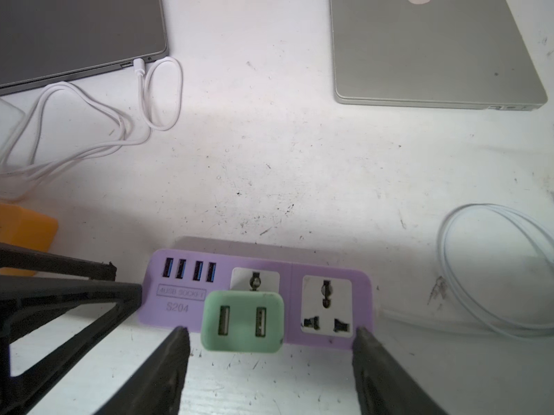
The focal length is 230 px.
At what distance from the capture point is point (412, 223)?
0.212m

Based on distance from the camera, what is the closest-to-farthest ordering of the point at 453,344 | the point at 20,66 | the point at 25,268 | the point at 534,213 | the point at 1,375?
the point at 1,375
the point at 25,268
the point at 453,344
the point at 534,213
the point at 20,66

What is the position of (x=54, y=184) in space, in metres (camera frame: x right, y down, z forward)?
(-0.213, -0.021, 0.213)

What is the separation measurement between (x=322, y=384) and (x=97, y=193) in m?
0.244

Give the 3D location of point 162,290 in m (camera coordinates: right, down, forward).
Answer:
(-0.078, 0.053, 0.156)

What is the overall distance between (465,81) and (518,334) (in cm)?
22.6

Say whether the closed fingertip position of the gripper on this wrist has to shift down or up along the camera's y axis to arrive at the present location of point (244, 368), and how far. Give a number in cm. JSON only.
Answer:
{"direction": "down", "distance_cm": 6.0}

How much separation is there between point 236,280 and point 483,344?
0.622ft

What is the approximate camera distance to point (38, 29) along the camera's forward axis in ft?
0.870

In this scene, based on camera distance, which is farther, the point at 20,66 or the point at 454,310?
the point at 20,66

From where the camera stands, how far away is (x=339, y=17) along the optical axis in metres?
0.285

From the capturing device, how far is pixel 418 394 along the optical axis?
63mm

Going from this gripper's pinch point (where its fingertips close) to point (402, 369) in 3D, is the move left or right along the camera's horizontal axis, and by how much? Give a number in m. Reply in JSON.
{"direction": "right", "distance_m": 0.041}

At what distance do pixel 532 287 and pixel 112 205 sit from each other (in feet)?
1.191

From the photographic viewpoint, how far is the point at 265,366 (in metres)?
0.171

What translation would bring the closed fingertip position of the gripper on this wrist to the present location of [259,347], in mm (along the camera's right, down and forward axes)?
(-5, 14, 19)

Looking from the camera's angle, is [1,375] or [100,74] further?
[100,74]

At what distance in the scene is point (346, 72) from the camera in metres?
0.255

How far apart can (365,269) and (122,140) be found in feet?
0.832

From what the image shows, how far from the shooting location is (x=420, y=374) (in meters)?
0.174

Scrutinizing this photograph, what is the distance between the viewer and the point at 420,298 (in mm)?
191

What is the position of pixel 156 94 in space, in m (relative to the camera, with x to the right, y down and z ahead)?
(-0.135, -0.118, 0.252)

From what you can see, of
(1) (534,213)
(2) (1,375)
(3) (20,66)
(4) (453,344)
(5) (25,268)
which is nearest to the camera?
(2) (1,375)

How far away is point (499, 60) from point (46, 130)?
493 mm

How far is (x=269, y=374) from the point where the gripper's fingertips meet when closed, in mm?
97

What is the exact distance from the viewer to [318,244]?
0.665 feet
